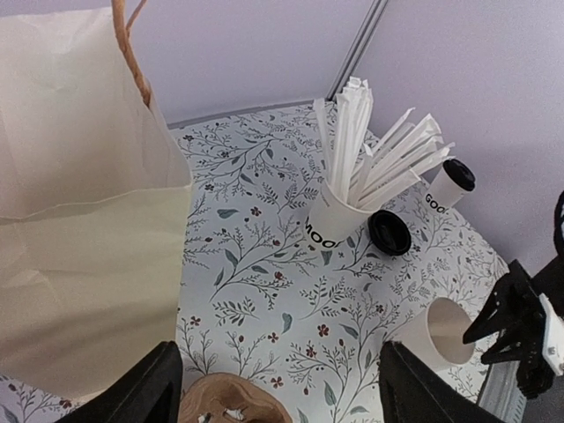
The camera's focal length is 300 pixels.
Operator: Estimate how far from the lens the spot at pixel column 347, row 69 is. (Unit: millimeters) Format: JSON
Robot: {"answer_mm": 811}
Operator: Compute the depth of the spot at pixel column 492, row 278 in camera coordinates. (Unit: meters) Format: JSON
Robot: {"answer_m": 0.554}
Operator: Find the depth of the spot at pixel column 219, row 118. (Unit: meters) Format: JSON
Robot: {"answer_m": 0.607}
